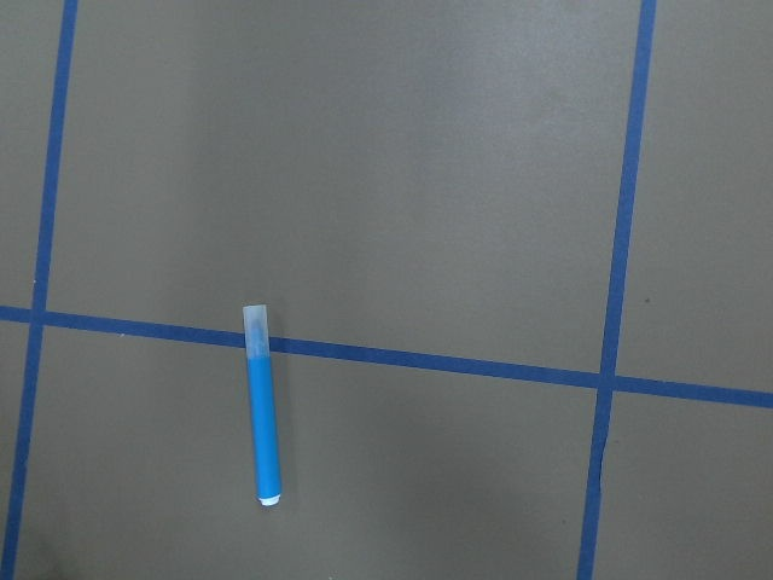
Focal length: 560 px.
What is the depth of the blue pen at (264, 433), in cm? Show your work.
Actual size ≈ 13.1 cm
Opposite edges: (254, 306), (270, 504)
Apparent size = sqrt((270 - 254)^2 + (504 - 306)^2) = 199 px
Depth = focal length * actual size / apparent size = 560 * 13.1 / 199 = 36.9 cm
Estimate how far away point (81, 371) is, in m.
0.39
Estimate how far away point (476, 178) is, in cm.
37.7
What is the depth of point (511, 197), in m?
0.38
